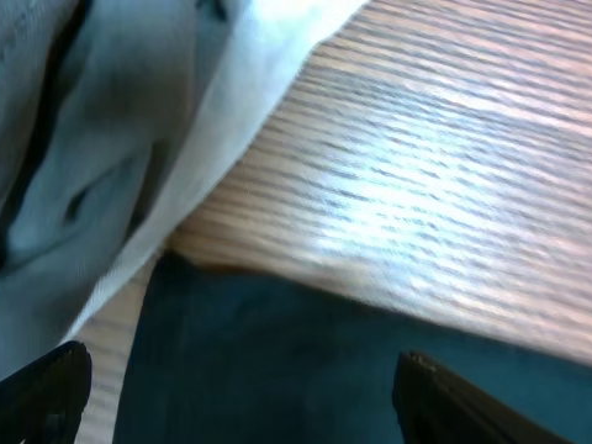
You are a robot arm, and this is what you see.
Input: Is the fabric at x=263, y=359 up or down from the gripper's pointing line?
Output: down
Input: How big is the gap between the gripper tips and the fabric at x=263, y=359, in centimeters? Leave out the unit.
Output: 5.0
